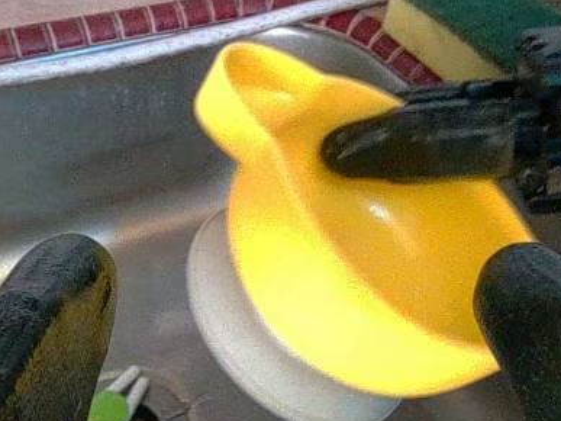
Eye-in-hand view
> Give the pixel coordinates of the green sponge.
(471, 5)
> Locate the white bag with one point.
White bag not found
